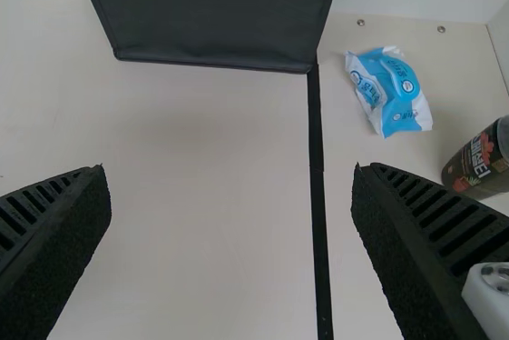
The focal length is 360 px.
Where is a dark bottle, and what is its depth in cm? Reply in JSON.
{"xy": [503, 160], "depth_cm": 36.9}
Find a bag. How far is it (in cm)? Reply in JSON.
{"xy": [240, 1], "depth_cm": 42.8}
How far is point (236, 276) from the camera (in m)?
0.409
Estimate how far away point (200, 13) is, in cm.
44.8
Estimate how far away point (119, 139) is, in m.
0.471
